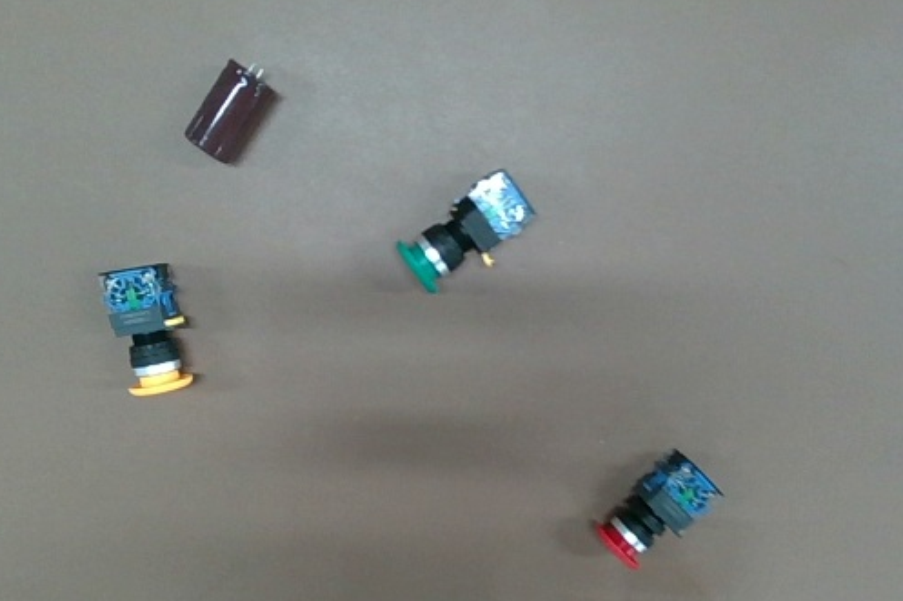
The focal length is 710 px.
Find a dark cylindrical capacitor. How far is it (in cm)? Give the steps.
Position in the image: (235, 108)
Opposite edges: (207, 151), (258, 69)
Span in the image = sqrt((258 - 207)**2 + (151 - 69)**2) = 97 px
True span ~ 5.4 cm
Depth = focal length * true span / span in the image = 710 * 5.4 / 97 = 39.5 cm
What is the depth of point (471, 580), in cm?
49.7
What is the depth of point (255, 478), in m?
0.478
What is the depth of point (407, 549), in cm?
49.1
